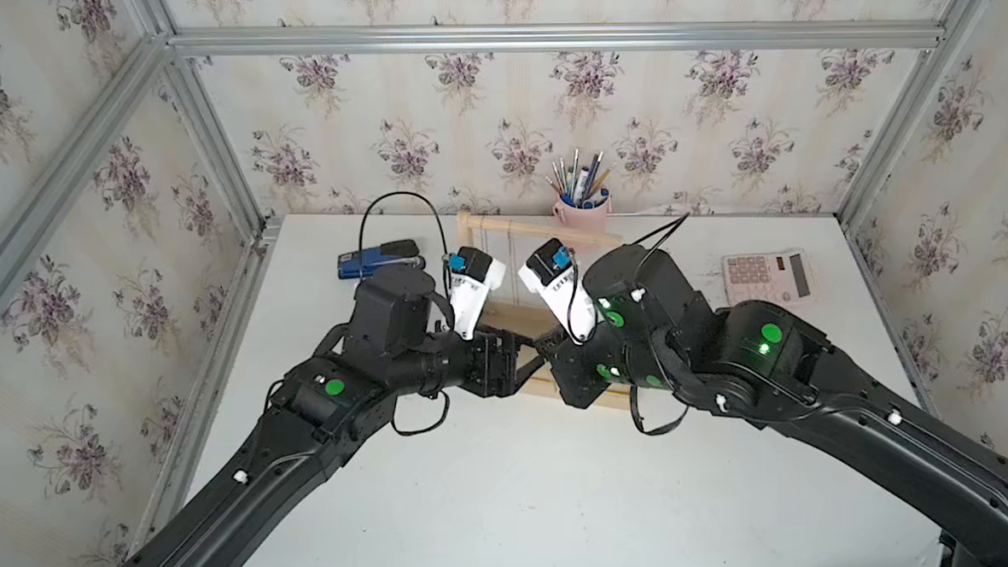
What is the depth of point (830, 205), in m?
1.268
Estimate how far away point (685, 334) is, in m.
0.467
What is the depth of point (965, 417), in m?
0.963
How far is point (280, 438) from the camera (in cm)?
48.5
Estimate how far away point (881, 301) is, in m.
1.176
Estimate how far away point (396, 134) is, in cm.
112.7
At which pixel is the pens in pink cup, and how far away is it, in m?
(580, 186), 1.137 m
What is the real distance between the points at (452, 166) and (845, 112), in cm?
71.2
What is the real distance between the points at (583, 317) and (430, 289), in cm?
14.1
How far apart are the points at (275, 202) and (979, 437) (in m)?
1.277
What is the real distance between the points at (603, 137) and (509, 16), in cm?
28.1
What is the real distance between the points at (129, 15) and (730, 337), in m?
0.942
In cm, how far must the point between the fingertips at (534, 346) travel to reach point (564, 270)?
13.7
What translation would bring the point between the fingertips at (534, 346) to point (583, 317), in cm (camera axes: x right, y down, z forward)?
4.1, -3.9, -13.0
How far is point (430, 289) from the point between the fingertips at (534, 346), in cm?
14.9
